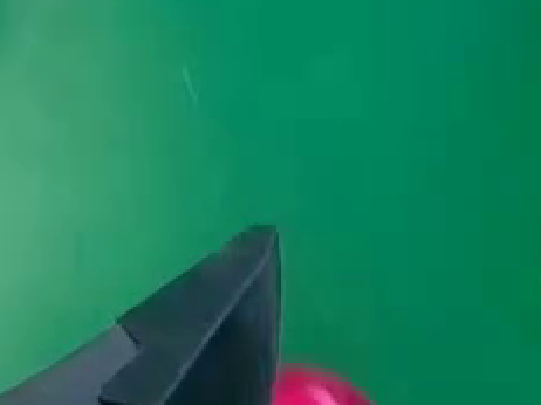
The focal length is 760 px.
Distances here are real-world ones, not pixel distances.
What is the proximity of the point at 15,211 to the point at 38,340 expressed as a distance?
0.044 metres

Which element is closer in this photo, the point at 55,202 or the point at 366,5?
the point at 55,202

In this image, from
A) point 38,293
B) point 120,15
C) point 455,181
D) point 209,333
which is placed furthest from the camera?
point 455,181

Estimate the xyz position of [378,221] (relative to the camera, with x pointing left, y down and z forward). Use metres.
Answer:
(-0.044, 0.007, 0.306)

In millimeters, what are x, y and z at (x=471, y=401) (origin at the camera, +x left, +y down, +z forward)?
(-80, 79, 302)

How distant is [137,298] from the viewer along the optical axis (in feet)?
0.905

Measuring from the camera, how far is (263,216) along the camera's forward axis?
294mm

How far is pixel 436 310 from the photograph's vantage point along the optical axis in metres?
0.305

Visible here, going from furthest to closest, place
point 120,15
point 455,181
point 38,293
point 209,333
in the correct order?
1. point 455,181
2. point 120,15
3. point 38,293
4. point 209,333

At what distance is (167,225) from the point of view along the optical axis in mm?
284

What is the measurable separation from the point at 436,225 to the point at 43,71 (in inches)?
6.49

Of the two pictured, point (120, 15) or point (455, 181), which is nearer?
point (120, 15)

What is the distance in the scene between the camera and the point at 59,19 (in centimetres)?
28.6

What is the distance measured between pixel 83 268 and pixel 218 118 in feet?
0.246

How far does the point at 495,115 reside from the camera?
33.0cm

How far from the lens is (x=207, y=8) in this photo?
11.93 inches

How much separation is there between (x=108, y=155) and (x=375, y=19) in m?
0.128

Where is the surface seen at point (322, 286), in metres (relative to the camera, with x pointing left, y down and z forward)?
(-0.020, 0.032, 0.295)

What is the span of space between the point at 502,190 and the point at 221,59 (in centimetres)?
13.3

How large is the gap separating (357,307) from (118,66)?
0.130 meters

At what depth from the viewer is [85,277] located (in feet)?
0.894

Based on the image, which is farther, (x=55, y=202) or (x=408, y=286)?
(x=408, y=286)

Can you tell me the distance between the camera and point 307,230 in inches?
11.70
